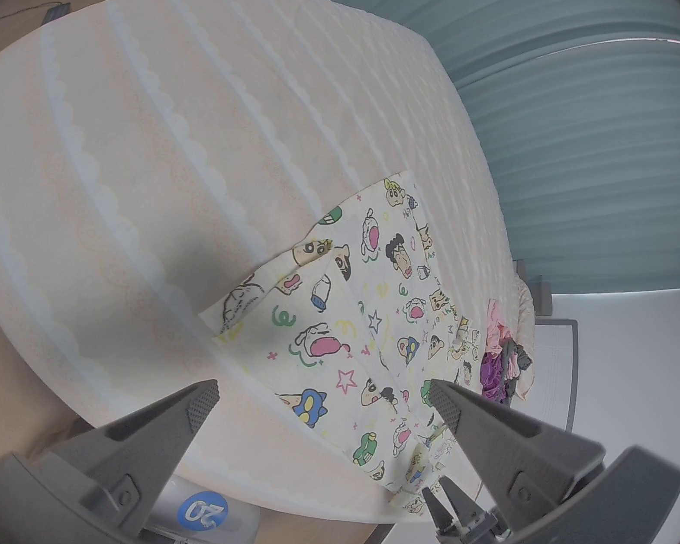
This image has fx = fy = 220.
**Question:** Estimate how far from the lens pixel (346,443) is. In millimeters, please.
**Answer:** 209 millimetres

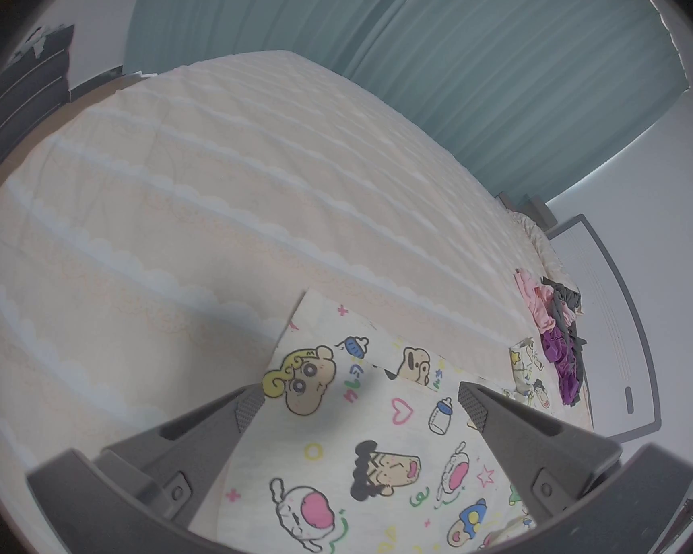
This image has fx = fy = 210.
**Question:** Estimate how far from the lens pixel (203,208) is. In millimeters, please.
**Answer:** 148 millimetres

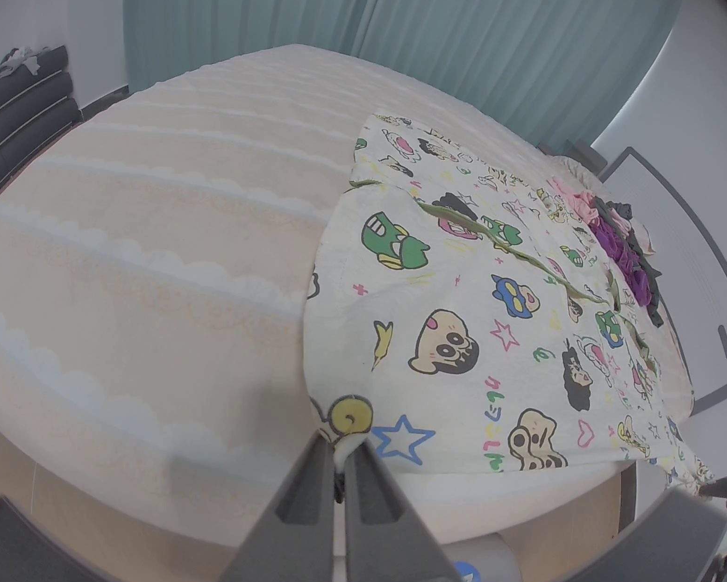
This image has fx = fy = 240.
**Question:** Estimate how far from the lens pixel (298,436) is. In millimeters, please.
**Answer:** 88 millimetres

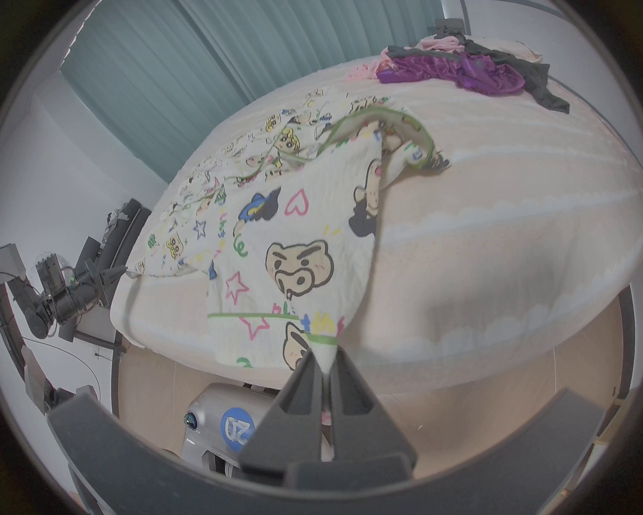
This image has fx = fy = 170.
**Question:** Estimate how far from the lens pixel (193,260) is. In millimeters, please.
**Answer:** 172 millimetres

